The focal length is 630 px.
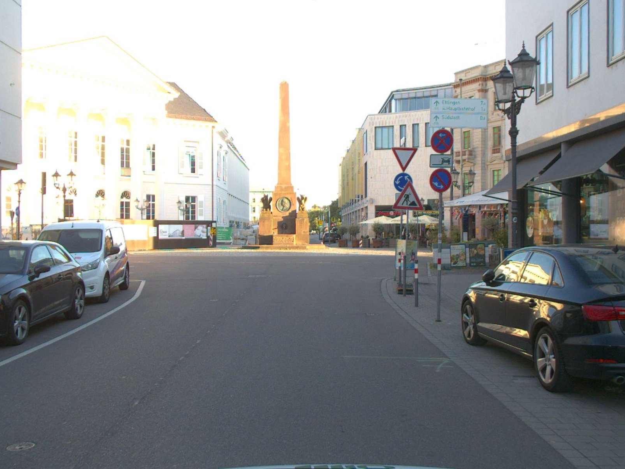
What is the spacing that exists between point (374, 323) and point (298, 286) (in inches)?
265

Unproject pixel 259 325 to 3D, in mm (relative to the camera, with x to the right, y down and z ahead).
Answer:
(-884, 1439, 10475)

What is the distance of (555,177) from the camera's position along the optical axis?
636 inches

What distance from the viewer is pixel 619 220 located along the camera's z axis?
1544 cm

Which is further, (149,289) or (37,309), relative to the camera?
(149,289)

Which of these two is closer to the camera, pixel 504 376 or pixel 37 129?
pixel 504 376

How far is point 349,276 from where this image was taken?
70.6ft

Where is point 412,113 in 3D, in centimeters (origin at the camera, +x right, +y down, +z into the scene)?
(1107, -1275, 6975)

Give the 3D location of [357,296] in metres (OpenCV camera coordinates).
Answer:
(1.07, 1.42, 15.15)

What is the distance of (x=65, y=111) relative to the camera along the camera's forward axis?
5825 cm

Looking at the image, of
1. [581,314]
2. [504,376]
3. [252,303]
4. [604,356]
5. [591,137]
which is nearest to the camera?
[604,356]

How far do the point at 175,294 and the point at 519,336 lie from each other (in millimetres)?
10276

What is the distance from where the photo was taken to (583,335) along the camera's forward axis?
585 centimetres

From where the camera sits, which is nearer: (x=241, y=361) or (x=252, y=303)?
(x=241, y=361)

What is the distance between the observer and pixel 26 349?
8.68m

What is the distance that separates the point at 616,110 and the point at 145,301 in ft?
38.1

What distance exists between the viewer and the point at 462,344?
8.88m

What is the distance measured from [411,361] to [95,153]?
5884 centimetres

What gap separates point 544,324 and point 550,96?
13466mm

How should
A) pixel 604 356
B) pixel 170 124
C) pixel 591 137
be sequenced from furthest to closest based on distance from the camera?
pixel 170 124, pixel 591 137, pixel 604 356

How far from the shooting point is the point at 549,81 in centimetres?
1904

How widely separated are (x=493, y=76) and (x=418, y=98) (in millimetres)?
63006

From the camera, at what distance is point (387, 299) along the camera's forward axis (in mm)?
14705
